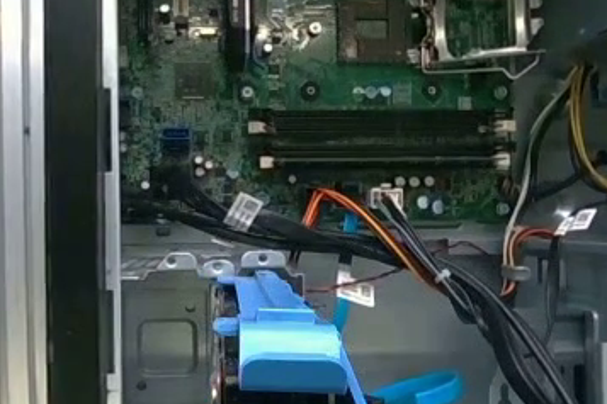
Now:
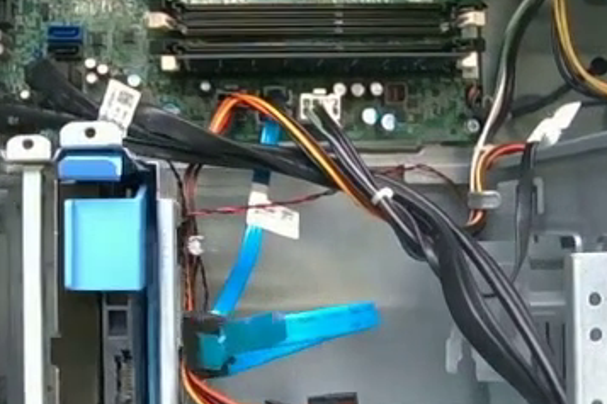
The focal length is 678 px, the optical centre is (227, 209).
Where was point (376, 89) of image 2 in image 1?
[429, 181]
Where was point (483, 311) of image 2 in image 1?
[526, 370]
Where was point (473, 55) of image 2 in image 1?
[506, 155]
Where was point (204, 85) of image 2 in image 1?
[291, 178]
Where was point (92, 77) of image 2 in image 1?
[200, 171]
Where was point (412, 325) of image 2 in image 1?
[453, 367]
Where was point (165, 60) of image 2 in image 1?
[263, 160]
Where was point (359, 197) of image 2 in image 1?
[424, 277]
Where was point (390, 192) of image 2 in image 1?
[448, 273]
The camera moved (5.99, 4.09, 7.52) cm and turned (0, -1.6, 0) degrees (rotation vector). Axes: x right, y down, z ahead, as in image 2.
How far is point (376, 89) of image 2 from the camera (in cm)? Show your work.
In image 1: (429, 181)
Lens distortion: small
Corrected for the turn = (429, 181) rotated by (0, 1.6, 0) degrees = (450, 181)
Shift in y = 181 - 89 = 92 px
Pixels from centre = 181 - 209 = -28 px
Depth = (focal length * move down - pixels from centre * move ahead) / shift = (678 * 4.09 - (-28) * 7.52) / 92 = (2773.02 - (-210.56)) / 92 = 2983.58 / 92 = 32.4 cm
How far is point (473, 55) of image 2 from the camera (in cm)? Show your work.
In image 1: (506, 155)
Lens distortion: small
Corrected for the turn = (506, 155) rotated by (0, 1.6, 0) degrees = (528, 154)
Shift in y = 154 - 55 = 99 px
Pixels from centre = 154 - 209 = -55 px
Depth = (focal length * move down - pixels from centre * move ahead) / shift = (678 * 4.09 - (-55) * 7.52) / 99 = (2773.02 - (-413.6)) / 99 = 3186.62 / 99 = 32.2 cm
